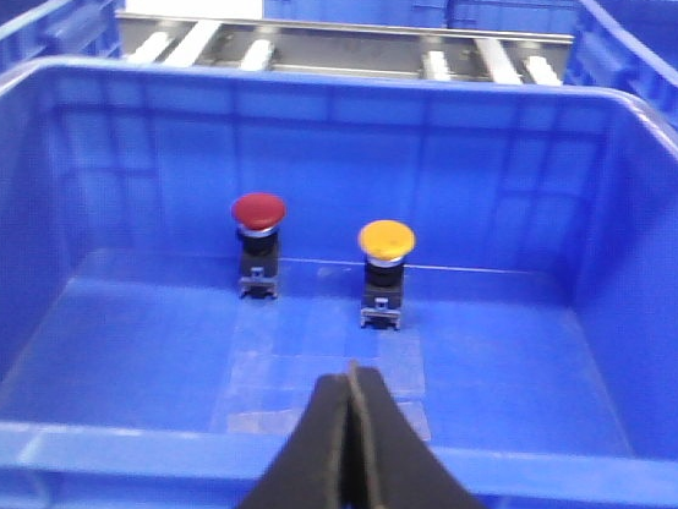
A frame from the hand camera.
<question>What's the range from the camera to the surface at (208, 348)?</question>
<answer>About 16.0 in from the camera.</answer>
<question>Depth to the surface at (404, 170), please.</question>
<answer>The surface at (404, 170) sits about 16.8 in away.</answer>
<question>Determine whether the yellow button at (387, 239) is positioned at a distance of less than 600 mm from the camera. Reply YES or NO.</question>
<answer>YES.</answer>
